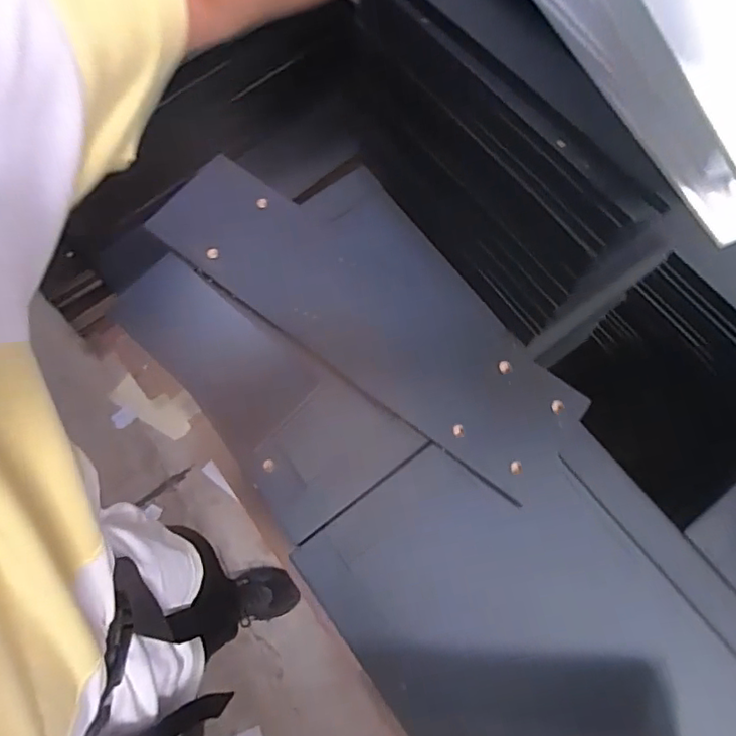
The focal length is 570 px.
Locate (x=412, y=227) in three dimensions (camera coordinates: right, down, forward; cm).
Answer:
(6.6, -20.7, 83.9)

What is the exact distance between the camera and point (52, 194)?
0.26 m

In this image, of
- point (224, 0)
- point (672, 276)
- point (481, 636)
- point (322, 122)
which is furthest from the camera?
point (322, 122)

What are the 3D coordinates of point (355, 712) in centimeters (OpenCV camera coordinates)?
(-2.7, 73.5, 121.4)

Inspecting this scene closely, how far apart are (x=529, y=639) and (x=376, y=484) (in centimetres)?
23.9

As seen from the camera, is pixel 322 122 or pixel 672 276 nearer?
pixel 672 276

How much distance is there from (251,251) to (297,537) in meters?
0.40

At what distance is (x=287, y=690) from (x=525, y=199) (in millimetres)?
1171

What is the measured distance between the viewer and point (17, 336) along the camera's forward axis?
272 mm

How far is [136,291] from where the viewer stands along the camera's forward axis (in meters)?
0.84

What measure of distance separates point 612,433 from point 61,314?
1316 mm

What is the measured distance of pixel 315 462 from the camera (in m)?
0.72

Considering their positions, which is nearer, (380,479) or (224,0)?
(224,0)

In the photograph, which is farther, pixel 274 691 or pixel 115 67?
pixel 274 691

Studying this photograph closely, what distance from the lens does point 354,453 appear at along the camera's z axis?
2.350 ft

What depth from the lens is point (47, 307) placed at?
4.791ft

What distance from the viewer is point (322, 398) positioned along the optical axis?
747mm

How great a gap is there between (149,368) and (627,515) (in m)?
1.19

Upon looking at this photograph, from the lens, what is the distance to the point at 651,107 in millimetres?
489

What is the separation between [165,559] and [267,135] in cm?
94.2

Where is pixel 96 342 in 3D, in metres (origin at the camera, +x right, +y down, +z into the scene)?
(-0.744, -0.070, 1.556)

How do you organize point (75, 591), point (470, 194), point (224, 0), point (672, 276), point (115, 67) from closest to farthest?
1. point (115, 67)
2. point (224, 0)
3. point (75, 591)
4. point (470, 194)
5. point (672, 276)

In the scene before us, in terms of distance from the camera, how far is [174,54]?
27.0 centimetres
